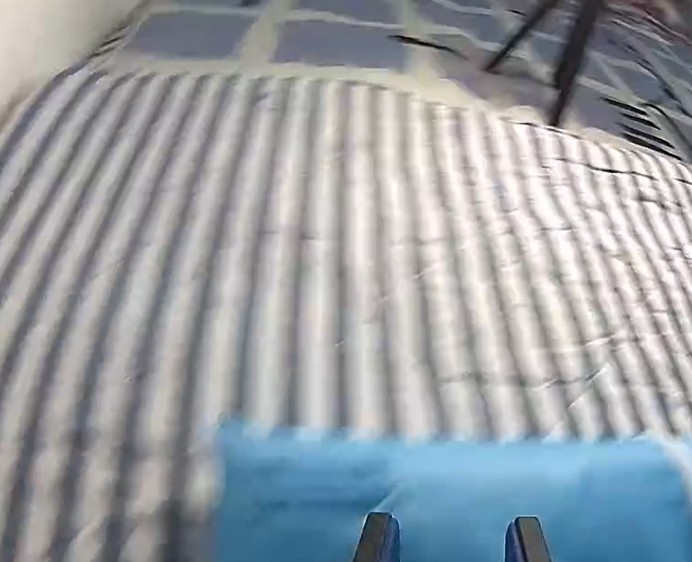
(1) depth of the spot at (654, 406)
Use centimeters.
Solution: 25.0
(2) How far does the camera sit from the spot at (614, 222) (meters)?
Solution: 0.365
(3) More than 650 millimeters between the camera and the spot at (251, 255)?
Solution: no
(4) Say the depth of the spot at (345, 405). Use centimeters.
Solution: 22.4
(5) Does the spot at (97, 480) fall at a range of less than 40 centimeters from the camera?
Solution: yes
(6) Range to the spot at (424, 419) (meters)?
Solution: 0.225
